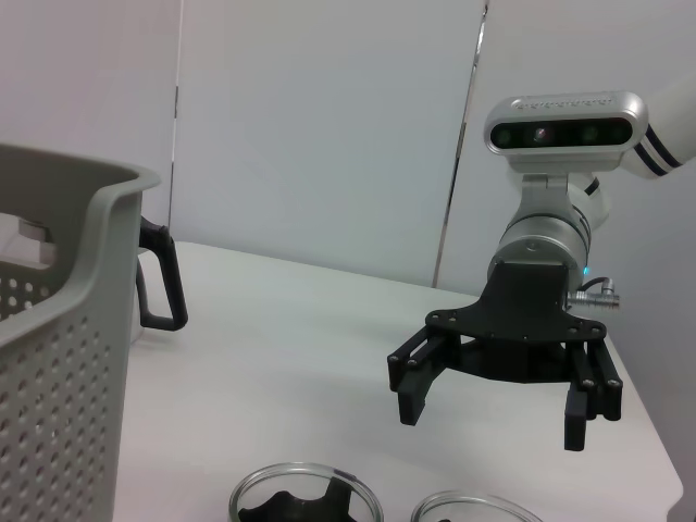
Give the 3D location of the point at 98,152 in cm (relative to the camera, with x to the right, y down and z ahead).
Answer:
(-27.2, -12.6, 74.8)

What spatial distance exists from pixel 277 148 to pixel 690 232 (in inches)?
21.43

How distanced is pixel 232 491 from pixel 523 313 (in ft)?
0.671

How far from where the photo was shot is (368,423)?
50.8cm

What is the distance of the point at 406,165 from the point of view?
2.927 feet

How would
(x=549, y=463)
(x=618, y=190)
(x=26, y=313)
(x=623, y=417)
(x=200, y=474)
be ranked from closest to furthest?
(x=26, y=313), (x=200, y=474), (x=549, y=463), (x=623, y=417), (x=618, y=190)

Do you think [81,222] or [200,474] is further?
[200,474]

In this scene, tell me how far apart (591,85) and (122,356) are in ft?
2.332

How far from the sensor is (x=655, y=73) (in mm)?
810

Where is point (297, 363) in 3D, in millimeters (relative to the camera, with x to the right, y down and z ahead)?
(-39, 89, 596)

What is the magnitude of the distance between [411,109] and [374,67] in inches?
2.83

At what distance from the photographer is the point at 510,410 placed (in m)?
0.564

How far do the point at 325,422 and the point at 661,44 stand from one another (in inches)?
24.72

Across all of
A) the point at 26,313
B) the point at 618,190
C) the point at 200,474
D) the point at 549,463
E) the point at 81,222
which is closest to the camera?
the point at 26,313

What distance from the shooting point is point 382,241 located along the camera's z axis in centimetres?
92.2

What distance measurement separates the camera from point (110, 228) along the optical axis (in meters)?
0.266

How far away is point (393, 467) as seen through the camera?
0.455 metres

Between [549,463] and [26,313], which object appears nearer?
[26,313]

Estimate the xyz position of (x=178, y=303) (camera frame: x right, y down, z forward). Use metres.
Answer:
(-0.141, 0.034, 0.575)

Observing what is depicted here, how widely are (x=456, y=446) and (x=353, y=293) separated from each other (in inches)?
13.62

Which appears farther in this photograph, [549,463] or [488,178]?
[488,178]

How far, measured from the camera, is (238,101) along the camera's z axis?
910 mm

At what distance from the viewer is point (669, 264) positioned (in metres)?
0.853
